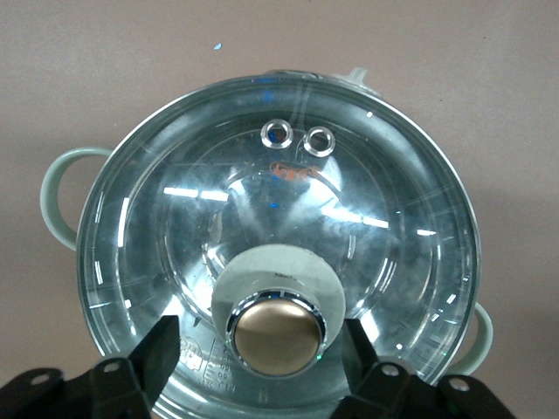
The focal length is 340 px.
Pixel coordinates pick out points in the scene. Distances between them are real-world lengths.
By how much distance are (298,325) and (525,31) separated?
1.074 ft

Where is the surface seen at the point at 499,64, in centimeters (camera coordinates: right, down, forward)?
(19.3, -13.3, 29.9)

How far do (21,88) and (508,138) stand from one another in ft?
1.47

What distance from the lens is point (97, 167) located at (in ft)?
1.05

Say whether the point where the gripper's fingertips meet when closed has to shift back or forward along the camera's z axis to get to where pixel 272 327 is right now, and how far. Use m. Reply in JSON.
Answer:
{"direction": "back", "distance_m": 0.022}

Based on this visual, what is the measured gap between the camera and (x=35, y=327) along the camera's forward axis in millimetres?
355

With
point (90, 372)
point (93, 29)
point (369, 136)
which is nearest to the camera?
point (90, 372)

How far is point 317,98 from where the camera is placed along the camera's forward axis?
0.569ft

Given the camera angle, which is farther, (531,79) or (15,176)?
(15,176)

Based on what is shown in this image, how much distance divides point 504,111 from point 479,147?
1.49 inches

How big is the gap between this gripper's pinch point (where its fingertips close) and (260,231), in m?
0.07

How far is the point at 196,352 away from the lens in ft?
0.76

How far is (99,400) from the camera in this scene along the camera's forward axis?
0.09m

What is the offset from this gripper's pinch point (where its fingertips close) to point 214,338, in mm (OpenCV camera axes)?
(-36, 24, 67)

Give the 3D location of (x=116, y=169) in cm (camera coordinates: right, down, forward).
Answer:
(-9.1, -2.4, 18.5)

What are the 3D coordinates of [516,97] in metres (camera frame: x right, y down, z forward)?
(0.213, -0.105, 0.305)

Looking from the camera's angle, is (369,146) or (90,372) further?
(369,146)

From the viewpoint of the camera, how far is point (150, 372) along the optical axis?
121 mm

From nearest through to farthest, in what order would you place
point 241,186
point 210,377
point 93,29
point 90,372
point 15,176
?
point 90,372 < point 241,186 < point 210,377 < point 93,29 < point 15,176

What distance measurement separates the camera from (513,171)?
0.32 m

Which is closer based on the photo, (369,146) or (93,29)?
(369,146)

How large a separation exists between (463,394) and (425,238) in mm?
113

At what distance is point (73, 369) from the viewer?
0.37 m

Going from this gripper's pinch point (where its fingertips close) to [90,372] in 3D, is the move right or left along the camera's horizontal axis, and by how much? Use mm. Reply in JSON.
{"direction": "left", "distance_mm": 51}

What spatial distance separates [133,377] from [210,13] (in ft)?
0.95

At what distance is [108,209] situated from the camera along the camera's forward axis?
0.19 meters

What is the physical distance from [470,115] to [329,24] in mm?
152
